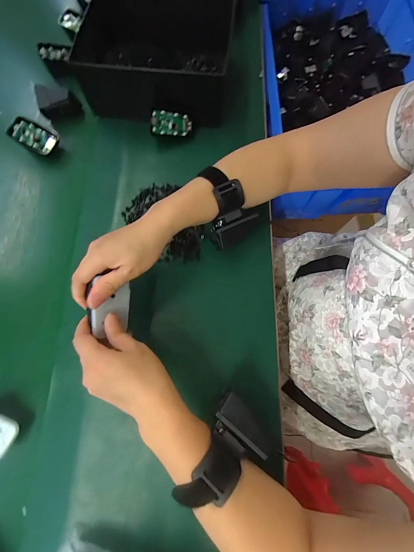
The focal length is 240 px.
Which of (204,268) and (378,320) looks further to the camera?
(204,268)

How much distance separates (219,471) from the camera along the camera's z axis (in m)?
0.205

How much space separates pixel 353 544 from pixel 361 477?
0.719m

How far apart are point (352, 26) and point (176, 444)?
3.168ft

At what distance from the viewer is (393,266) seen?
0.218 meters

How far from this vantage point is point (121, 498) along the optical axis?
0.276 m

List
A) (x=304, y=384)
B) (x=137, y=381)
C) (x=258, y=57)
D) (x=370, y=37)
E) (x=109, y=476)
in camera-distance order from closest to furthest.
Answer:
(x=137, y=381), (x=109, y=476), (x=304, y=384), (x=258, y=57), (x=370, y=37)

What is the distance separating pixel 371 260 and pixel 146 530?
381 millimetres

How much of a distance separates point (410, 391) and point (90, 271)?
31.1 cm

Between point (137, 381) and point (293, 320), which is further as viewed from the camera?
point (293, 320)

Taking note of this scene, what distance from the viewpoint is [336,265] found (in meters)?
0.350

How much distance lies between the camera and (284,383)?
431mm

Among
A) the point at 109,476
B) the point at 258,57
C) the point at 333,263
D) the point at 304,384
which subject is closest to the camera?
the point at 109,476

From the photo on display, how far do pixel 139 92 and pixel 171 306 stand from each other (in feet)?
1.132

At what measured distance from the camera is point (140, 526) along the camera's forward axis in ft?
0.898

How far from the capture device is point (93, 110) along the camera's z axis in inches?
16.52

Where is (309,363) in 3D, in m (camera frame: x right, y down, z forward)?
(0.160, 0.138, 0.376)

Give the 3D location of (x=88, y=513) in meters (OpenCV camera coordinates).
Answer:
(-0.134, 0.270, 0.273)

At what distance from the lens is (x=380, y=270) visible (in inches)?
8.87

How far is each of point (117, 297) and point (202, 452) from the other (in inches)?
6.97

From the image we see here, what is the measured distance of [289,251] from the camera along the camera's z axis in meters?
0.490

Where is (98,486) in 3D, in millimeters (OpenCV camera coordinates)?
(-123, 240, 273)

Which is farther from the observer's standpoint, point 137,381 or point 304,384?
point 304,384
